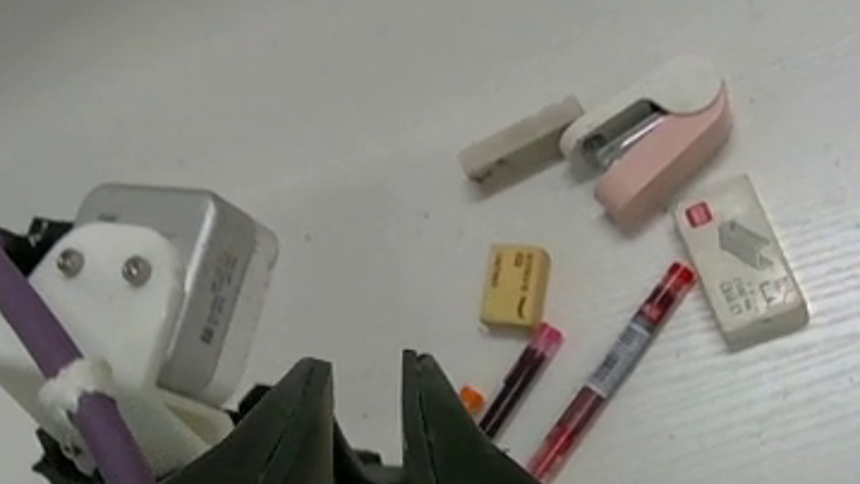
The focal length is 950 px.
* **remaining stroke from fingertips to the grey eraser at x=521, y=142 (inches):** 7.9
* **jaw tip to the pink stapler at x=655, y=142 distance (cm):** 24.0
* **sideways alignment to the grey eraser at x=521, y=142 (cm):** right by 5.5
